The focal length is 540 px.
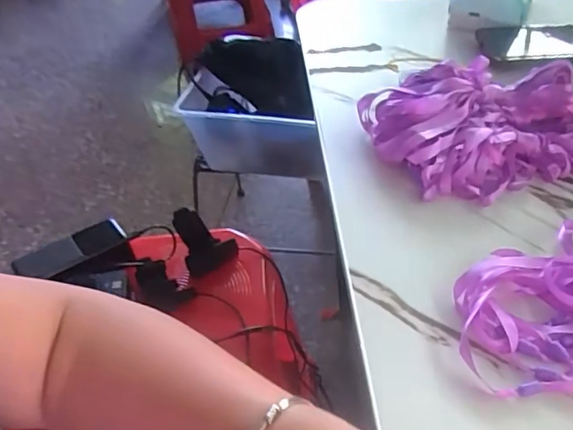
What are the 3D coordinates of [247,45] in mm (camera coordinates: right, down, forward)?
(-62, -330, 1145)

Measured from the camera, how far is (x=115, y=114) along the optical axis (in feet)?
6.059

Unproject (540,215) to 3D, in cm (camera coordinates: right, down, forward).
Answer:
(22.4, 0.0, 44.4)

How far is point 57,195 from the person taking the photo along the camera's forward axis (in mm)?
1600

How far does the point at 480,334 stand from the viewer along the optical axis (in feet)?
1.169

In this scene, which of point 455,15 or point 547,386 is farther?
point 455,15

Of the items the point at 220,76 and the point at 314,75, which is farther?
the point at 220,76

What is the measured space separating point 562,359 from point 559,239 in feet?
0.376

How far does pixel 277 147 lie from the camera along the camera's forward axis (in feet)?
3.320

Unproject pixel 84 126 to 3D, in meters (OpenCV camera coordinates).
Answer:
(-0.585, -0.257, 1.844)

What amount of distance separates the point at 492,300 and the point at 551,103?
23.9 centimetres

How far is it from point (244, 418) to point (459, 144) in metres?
0.321

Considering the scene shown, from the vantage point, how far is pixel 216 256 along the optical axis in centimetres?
76.0

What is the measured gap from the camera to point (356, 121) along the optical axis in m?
0.564

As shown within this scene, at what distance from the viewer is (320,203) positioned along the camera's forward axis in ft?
5.033

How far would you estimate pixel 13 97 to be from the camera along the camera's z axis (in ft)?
6.609

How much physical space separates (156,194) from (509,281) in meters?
1.306

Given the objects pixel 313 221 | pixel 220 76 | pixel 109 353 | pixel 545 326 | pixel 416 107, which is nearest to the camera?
pixel 109 353

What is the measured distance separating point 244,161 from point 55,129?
3.268ft

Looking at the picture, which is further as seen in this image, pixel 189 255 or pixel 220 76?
pixel 220 76

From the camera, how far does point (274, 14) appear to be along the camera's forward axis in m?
2.369

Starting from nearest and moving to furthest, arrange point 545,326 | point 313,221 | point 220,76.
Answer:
1. point 545,326
2. point 220,76
3. point 313,221

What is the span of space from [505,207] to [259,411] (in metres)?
0.307
